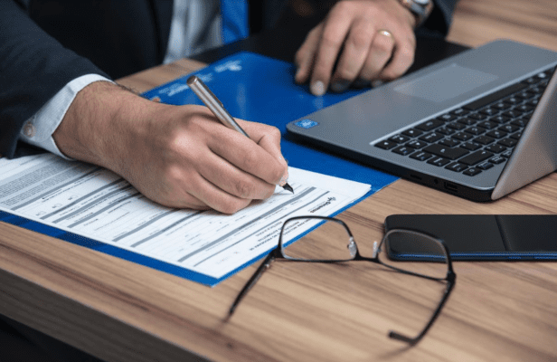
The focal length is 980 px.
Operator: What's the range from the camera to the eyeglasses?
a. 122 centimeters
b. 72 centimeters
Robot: b
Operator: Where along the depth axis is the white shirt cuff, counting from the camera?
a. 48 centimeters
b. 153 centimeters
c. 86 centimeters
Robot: c
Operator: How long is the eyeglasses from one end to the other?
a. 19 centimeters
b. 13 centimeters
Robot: b
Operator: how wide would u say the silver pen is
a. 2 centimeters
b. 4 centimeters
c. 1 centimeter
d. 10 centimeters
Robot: c
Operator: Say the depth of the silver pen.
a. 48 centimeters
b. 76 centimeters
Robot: b
